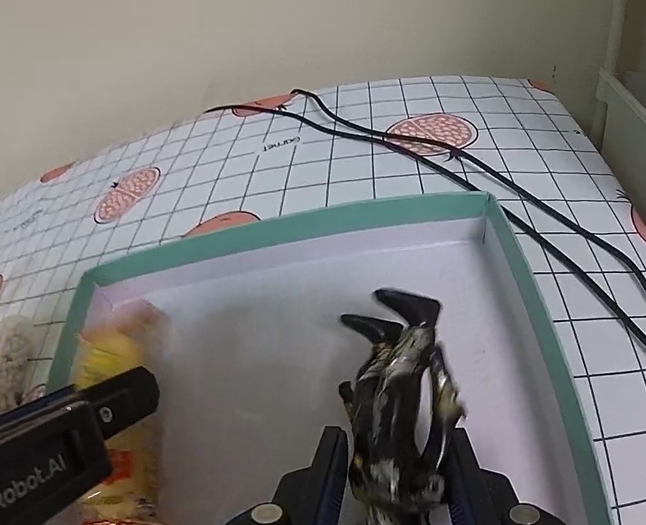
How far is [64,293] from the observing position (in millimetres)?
262

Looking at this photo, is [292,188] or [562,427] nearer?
[562,427]

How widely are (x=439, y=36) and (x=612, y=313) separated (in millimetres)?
335

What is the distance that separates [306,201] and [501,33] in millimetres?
294

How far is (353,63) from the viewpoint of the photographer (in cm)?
39.7

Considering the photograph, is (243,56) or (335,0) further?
(243,56)

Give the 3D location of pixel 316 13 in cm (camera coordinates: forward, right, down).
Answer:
(36.1, -1.8, -26.0)

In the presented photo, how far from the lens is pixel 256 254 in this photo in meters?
0.21

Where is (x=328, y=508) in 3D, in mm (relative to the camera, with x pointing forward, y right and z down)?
(78, 0, 54)

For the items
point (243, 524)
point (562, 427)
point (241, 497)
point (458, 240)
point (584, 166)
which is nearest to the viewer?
point (243, 524)

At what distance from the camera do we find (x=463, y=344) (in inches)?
6.33

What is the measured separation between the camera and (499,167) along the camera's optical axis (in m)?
0.24

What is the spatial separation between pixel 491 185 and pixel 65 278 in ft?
1.03

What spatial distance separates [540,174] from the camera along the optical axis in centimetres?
23.3

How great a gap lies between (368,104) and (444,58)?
0.413ft

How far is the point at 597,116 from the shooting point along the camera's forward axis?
36.6 cm

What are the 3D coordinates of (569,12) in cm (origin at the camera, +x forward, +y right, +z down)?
(30.6, 23.6, -28.1)

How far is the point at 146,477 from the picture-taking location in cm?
13.4

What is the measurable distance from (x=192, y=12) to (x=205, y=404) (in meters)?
0.40

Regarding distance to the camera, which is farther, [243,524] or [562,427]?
[562,427]

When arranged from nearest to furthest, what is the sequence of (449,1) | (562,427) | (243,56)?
1. (562,427)
2. (449,1)
3. (243,56)

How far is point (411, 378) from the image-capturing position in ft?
0.35

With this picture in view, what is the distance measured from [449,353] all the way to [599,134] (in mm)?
391
